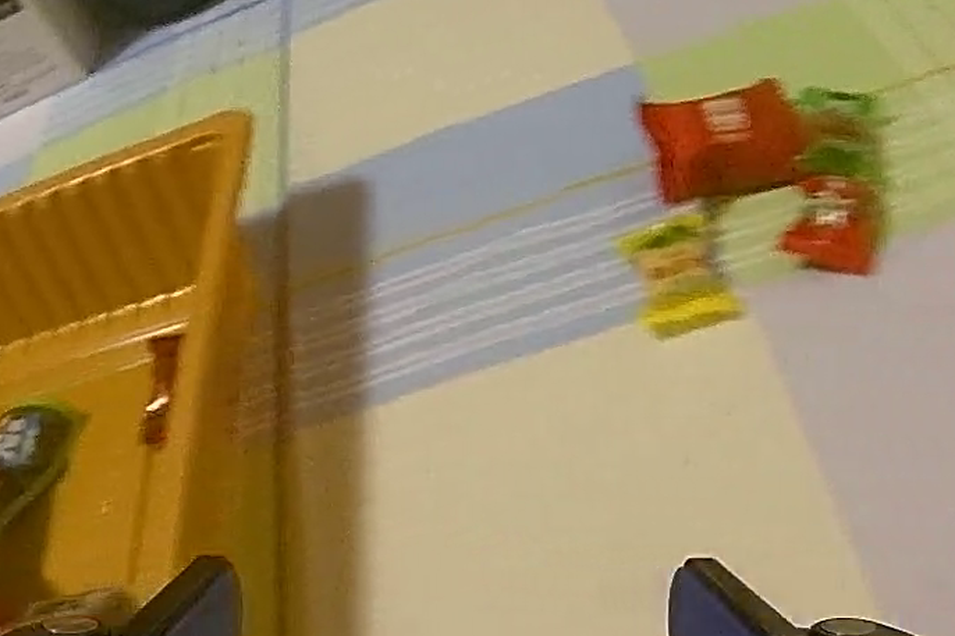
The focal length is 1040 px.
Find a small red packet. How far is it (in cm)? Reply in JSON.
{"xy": [739, 141], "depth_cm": 35.1}
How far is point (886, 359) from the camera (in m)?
0.30
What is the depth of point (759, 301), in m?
0.33
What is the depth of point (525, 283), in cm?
37.8
